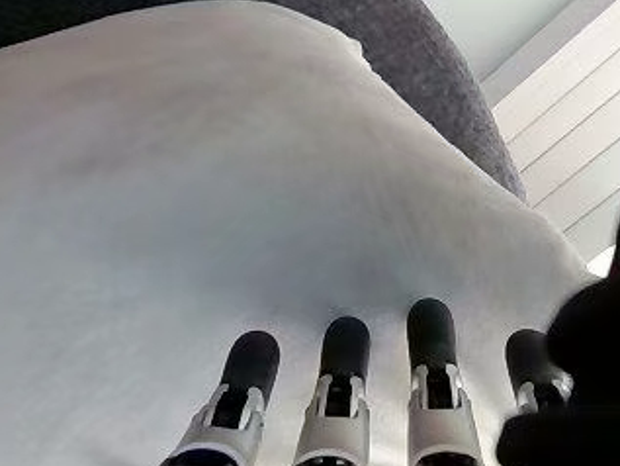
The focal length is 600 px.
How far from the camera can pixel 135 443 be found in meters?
0.174

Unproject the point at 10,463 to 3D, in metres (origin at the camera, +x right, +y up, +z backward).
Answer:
(-0.077, -0.060, -0.173)

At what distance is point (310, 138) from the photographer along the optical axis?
8.70 inches

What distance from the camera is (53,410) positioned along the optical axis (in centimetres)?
17.5

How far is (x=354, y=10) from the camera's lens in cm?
62.2

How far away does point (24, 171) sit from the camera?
21.9cm

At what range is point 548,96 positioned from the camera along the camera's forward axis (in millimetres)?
1177

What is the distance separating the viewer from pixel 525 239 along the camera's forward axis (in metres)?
0.175

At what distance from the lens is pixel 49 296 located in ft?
0.624

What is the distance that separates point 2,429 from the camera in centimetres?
17.3

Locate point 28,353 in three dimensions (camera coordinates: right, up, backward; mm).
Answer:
(-75, -32, -177)
